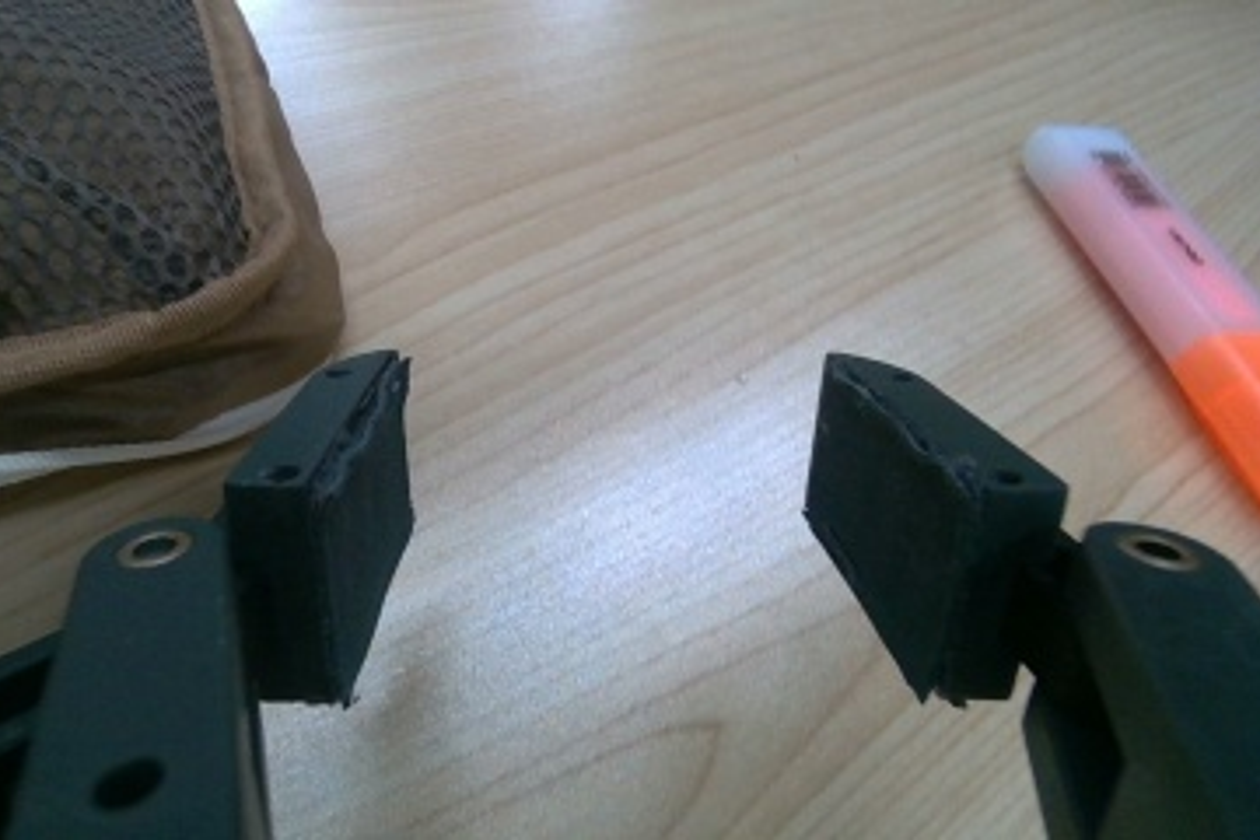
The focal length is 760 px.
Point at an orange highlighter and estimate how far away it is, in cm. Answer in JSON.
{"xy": [1230, 348], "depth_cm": 16.0}
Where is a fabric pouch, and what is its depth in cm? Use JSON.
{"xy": [82, 288], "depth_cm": 10.4}
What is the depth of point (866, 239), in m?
0.20
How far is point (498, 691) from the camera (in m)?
0.12
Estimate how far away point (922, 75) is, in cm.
24.4
